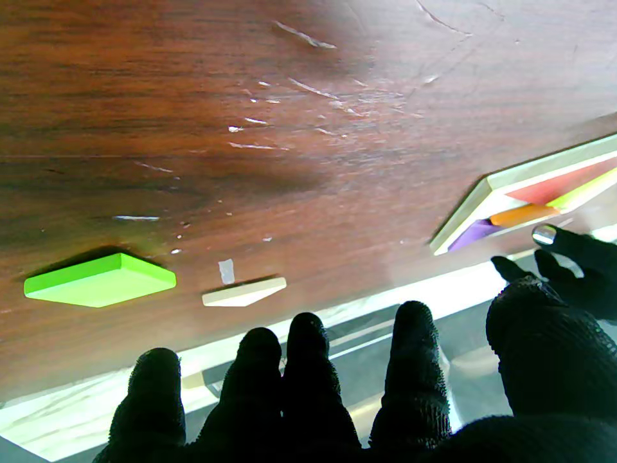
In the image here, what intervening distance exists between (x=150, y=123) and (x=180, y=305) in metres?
0.228

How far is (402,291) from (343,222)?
0.498 meters

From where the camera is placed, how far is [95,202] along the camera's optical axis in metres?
0.128

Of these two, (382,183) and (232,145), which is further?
(382,183)

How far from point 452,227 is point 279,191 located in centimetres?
20.0

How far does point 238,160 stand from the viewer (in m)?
0.130

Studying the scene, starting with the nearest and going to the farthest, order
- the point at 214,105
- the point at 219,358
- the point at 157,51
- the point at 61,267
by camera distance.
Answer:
1. the point at 157,51
2. the point at 214,105
3. the point at 61,267
4. the point at 219,358

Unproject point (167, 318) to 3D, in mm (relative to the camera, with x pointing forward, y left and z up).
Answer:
(330, 132, -81)

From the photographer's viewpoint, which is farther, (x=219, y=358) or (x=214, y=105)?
(x=219, y=358)

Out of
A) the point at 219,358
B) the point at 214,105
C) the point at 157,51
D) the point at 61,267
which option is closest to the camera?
the point at 157,51

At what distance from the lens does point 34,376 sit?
1.296ft

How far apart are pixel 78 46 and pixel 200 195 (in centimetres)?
7.4

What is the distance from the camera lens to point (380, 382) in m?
0.622

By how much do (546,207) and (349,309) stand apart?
39.7 cm

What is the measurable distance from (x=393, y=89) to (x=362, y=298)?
0.574 m

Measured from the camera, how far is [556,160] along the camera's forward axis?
229 mm

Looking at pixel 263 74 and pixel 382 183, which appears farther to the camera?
pixel 382 183

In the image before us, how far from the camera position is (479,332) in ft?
2.286

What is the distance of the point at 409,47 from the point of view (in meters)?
0.104

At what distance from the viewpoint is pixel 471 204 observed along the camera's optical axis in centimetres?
25.9

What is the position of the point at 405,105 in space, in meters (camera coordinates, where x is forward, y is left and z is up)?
(0.130, -0.036, 0.047)

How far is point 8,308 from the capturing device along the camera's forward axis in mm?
194

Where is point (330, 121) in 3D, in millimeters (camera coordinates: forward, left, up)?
(125, -8, 39)
